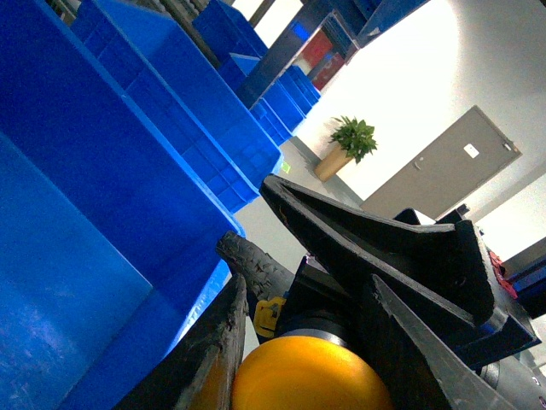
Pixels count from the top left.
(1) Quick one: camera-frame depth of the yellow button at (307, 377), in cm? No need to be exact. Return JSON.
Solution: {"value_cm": 7}
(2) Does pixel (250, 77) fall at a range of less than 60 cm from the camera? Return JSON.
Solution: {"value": false}
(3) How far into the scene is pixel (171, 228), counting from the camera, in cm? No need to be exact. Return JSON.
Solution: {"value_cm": 45}
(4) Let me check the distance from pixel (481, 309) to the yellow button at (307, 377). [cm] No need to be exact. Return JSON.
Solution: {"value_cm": 7}
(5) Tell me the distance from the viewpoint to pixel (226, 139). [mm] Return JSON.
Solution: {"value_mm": 844}
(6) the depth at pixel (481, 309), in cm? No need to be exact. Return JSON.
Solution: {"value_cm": 11}
